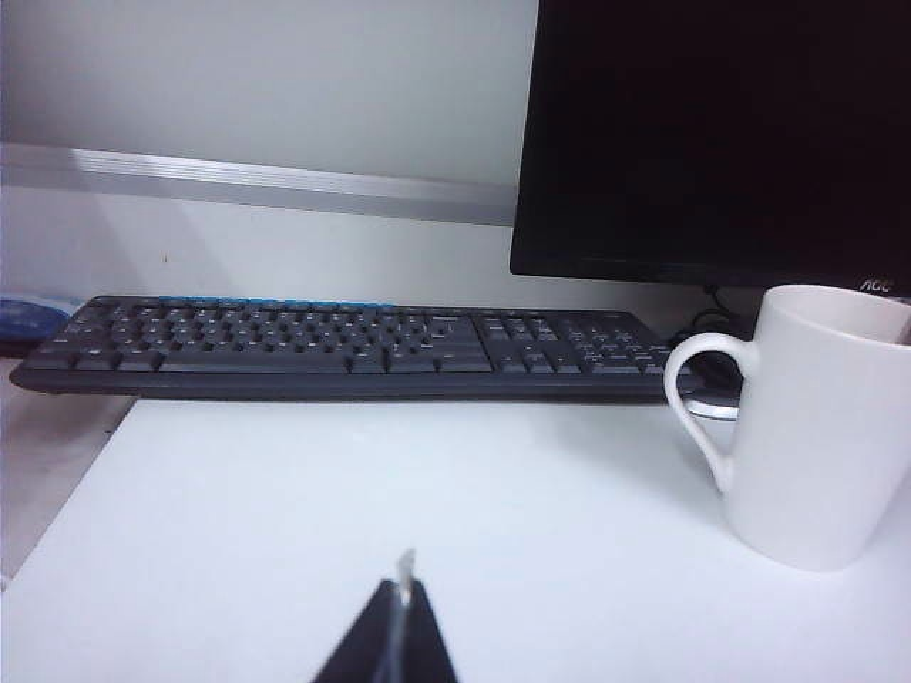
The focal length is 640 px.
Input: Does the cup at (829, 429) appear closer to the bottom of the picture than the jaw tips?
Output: no
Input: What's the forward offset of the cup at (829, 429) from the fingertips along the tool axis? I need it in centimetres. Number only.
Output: 16.9
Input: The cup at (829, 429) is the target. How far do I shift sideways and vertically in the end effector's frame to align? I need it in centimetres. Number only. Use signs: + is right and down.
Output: (16.7, 9.3)
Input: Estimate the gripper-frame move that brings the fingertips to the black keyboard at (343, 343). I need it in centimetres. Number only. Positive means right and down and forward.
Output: (-8.0, 13.9, 32.9)
